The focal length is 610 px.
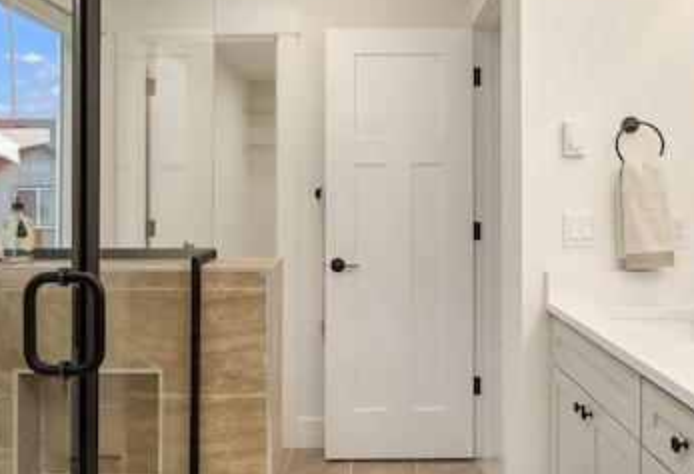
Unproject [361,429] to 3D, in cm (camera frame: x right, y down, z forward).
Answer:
(7, 96, 305)

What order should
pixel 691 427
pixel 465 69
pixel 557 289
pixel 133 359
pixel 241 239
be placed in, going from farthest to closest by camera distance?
pixel 241 239
pixel 465 69
pixel 557 289
pixel 133 359
pixel 691 427

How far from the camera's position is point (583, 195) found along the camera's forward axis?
6.96 ft

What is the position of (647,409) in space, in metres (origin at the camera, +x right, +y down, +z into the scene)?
(0.67, 0.38, 1.34)

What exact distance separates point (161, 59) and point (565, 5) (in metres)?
1.38

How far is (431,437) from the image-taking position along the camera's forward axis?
3039mm

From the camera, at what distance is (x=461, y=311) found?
9.97ft

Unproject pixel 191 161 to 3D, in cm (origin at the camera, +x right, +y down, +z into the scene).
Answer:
(-46, -23, 185)

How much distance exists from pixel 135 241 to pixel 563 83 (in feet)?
4.96

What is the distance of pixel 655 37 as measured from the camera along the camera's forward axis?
2123 mm

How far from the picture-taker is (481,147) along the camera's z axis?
9.98 feet

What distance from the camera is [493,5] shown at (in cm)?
267

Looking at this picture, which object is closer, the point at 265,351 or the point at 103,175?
the point at 103,175

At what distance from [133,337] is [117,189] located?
1.19ft

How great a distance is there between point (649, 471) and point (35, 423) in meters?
1.32

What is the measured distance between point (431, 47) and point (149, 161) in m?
1.88

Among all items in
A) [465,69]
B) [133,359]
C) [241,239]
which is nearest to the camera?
[133,359]

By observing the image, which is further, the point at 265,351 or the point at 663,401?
the point at 265,351

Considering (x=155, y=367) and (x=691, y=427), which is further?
(x=155, y=367)

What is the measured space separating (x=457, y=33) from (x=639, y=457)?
222cm

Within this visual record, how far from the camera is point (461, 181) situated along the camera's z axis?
3.03m

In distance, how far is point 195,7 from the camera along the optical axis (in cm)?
190

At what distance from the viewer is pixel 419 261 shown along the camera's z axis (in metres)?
3.05
